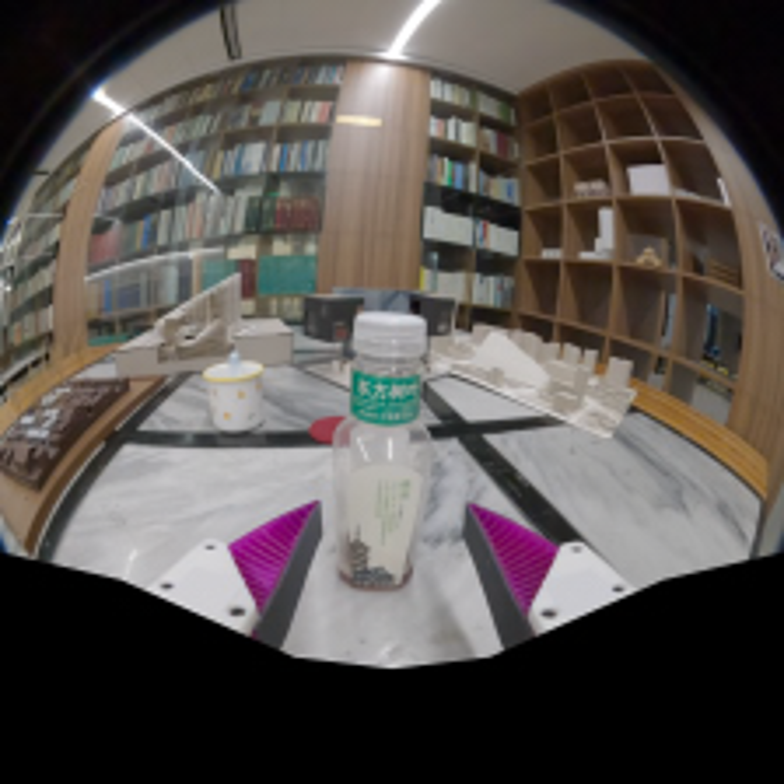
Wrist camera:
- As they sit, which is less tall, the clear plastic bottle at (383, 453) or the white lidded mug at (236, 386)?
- the white lidded mug
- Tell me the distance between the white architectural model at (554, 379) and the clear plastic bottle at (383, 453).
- 63.1 centimeters
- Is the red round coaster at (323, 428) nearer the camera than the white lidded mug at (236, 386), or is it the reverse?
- the white lidded mug
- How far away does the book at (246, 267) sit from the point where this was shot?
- 190.5 centimeters
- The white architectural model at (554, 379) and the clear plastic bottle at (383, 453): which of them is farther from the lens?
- the white architectural model
